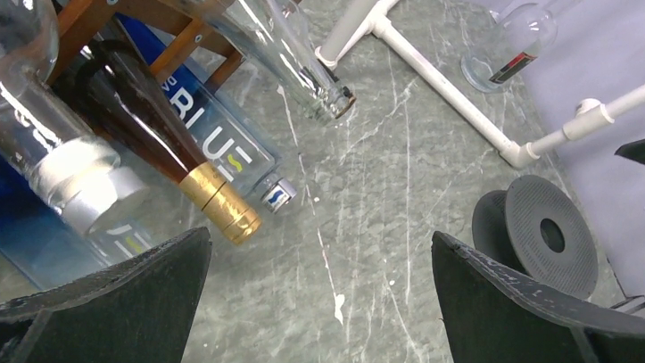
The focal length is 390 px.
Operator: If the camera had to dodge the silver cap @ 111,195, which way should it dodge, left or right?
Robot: right
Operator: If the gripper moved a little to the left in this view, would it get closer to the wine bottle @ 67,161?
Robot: yes
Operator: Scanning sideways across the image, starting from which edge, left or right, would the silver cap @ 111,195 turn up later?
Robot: right
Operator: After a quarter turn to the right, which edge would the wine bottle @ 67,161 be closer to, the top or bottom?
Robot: top
